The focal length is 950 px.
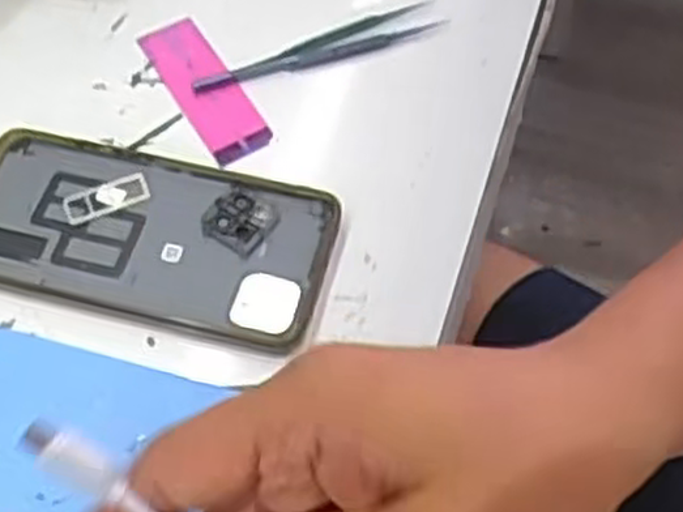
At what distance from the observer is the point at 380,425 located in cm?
22.7

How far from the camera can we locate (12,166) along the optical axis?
1.468ft

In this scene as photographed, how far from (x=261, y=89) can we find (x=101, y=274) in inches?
4.89

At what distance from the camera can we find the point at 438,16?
0.48 m

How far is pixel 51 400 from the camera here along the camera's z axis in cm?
38.3

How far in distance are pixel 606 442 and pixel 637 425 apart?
12 millimetres

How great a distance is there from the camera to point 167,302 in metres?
0.41

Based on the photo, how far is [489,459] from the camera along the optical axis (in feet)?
0.75

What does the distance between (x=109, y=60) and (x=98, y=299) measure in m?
0.14

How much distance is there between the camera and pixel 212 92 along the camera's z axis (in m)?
0.47

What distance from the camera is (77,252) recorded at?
0.42m

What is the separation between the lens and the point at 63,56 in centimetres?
48.8

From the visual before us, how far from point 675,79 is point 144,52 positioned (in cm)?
115.4

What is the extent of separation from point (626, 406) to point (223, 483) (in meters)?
0.11

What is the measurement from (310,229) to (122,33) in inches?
6.38

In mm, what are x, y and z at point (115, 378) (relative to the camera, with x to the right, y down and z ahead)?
(-90, 48, 385)

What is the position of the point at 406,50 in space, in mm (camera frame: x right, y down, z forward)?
(34, -106, 479)

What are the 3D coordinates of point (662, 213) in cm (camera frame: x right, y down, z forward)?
(45.4, -6.1, 132.4)
